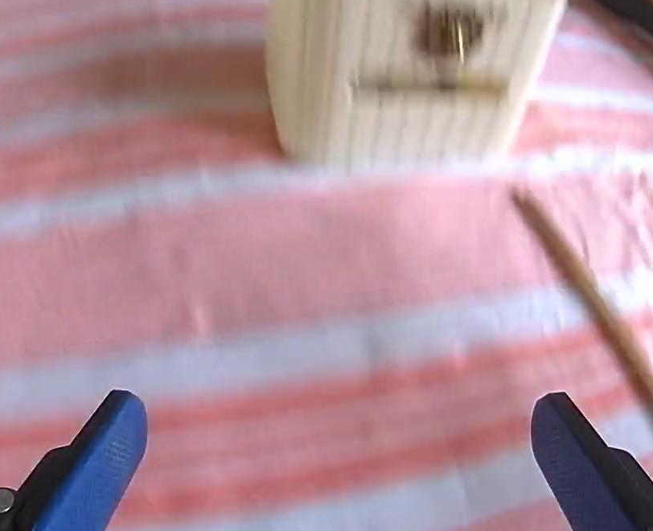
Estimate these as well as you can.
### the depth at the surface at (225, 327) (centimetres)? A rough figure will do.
22 cm

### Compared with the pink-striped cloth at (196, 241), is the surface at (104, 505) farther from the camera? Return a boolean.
false

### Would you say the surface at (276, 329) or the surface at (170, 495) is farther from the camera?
the surface at (276, 329)

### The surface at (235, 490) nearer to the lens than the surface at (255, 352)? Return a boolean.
true

